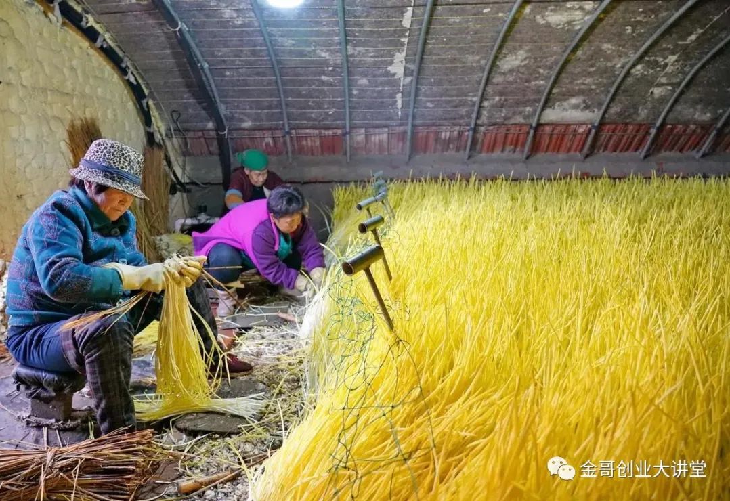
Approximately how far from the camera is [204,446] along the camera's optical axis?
1.65 metres

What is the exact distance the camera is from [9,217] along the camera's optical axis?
260 centimetres

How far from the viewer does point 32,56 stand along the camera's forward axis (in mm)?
2853

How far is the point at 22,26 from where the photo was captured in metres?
2.77

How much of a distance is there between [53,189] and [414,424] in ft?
9.93

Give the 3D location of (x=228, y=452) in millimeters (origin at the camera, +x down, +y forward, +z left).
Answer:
(735, 1631, 496)

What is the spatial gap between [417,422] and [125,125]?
413cm

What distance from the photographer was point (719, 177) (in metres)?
5.35

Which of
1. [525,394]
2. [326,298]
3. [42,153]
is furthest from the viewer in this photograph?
[42,153]

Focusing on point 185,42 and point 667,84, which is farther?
point 667,84

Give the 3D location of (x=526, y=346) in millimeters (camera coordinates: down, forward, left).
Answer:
(291, 1362, -490)

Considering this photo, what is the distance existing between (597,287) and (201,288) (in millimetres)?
1694

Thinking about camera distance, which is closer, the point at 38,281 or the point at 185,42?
the point at 38,281

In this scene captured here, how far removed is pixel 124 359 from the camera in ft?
5.30

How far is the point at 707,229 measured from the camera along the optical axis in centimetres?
262

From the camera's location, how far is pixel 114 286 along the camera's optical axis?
162cm

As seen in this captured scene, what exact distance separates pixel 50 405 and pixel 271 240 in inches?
61.5

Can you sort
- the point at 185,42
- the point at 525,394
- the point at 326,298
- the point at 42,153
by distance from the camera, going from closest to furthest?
the point at 525,394, the point at 326,298, the point at 42,153, the point at 185,42

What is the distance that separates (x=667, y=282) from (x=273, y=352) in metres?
1.86

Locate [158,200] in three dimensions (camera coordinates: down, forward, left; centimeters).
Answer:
(-49, 446, 205)

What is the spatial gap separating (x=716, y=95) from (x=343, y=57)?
163 inches

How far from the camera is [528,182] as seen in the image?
4430 millimetres

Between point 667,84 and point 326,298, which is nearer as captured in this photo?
point 326,298
